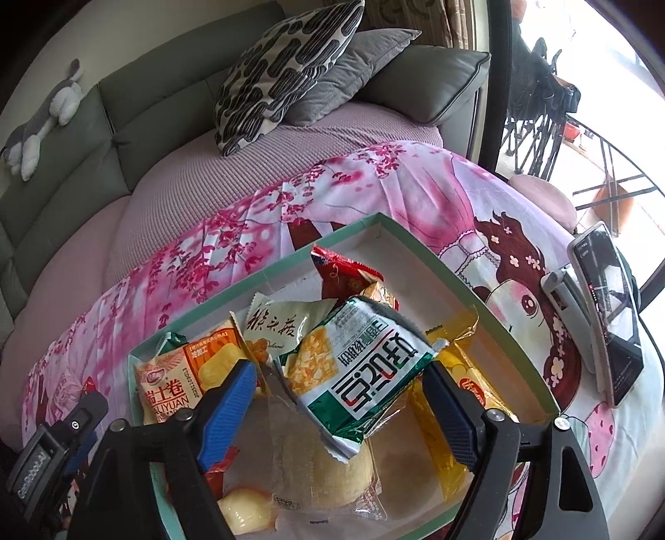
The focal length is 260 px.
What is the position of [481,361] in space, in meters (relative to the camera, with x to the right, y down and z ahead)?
(0.106, 0.050, 0.162)

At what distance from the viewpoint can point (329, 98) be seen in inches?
16.12

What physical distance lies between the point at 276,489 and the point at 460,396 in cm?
11.2

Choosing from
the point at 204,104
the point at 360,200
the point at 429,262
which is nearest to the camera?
the point at 429,262

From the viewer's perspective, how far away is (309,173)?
13.45 inches

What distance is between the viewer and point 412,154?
1.088 ft

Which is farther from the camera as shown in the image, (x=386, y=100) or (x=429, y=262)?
(x=386, y=100)

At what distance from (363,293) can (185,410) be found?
11.4 cm

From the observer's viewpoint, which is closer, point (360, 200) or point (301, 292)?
point (301, 292)

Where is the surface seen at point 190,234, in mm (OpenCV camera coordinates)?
(-206, -82, 309)

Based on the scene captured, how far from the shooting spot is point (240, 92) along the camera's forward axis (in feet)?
1.171

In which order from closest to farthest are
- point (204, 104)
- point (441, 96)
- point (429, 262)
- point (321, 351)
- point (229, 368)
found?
1. point (321, 351)
2. point (229, 368)
3. point (429, 262)
4. point (441, 96)
5. point (204, 104)

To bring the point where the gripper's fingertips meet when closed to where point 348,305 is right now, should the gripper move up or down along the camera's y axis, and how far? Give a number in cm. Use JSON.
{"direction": "up", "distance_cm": 3.0}

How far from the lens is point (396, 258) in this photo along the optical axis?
22.4 cm

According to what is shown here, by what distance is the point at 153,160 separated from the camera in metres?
0.600

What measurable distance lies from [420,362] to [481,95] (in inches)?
27.89

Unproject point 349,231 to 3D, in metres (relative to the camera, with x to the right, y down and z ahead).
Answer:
(0.011, -0.055, 0.226)

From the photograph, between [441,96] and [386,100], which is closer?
[441,96]

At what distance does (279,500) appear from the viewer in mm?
107

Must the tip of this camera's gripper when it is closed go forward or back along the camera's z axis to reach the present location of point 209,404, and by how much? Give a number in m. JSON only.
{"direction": "back", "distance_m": 0.053}

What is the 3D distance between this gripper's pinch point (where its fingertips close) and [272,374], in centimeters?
5.1

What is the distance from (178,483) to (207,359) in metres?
0.116

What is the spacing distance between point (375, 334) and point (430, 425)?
6.5 cm

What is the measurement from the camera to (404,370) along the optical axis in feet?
0.347

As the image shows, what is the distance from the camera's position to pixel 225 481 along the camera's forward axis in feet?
0.454

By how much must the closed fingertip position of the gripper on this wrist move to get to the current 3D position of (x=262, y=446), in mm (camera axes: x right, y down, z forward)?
(-55, 73, 25)

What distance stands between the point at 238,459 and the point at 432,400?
0.479 ft
